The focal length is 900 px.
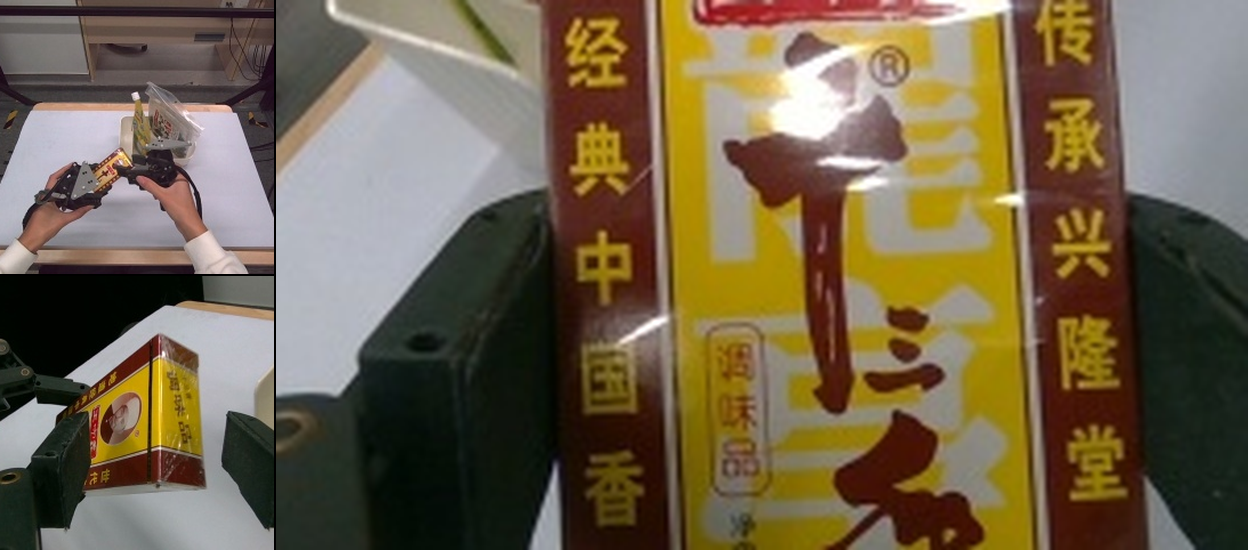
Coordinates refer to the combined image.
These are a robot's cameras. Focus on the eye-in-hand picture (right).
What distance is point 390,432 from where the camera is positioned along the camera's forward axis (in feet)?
0.21

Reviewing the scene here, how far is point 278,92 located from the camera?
1690mm

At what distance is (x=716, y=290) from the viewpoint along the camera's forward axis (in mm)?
82

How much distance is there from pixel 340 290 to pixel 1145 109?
0.30 m

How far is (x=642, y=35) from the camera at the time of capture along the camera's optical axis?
81 mm

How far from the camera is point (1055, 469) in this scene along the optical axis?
3.33 inches

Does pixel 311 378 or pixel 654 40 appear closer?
pixel 654 40

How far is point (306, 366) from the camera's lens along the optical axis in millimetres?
336

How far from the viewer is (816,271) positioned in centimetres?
8.2

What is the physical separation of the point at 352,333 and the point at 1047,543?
308 millimetres

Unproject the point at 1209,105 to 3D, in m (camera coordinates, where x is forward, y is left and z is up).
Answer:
(0.247, -0.123, 0.047)

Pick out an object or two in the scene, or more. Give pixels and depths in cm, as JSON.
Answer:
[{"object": "box", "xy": [836, 221], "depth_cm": 8.2}]

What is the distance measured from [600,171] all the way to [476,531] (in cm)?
3.3

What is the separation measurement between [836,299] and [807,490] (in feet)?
0.06

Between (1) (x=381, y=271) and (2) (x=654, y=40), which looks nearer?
(2) (x=654, y=40)

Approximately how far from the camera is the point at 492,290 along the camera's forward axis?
70 mm

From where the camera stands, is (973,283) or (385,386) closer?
(385,386)

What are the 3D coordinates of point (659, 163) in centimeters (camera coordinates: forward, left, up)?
(8.1, 0.9, 1.0)
